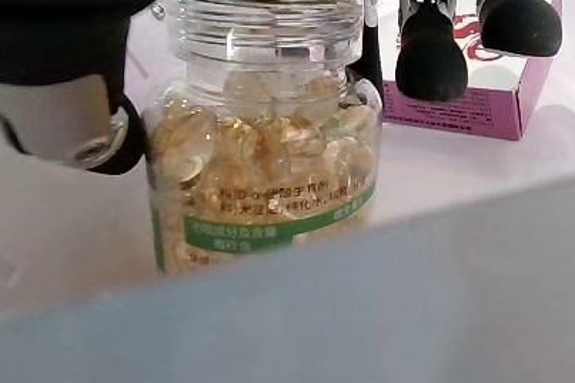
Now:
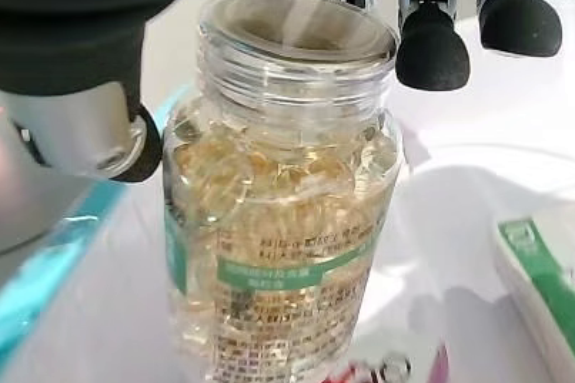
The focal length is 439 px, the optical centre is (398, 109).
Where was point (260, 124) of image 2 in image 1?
moved
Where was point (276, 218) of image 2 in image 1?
moved
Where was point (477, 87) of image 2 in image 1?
out of view
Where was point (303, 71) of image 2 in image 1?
moved
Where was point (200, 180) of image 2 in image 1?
moved
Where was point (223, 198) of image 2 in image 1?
moved
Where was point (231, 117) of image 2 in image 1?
moved
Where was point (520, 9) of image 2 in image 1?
on the gripper
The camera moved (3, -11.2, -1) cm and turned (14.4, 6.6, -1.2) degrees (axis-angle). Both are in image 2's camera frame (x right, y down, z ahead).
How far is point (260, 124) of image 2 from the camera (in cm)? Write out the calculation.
Match in image 1: it moved, so can't triangulate
Estimated depth ≈ 8.4 cm
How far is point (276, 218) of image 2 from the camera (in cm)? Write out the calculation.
Match in image 1: it moved, so can't triangulate
Estimated depth ≈ 8.3 cm
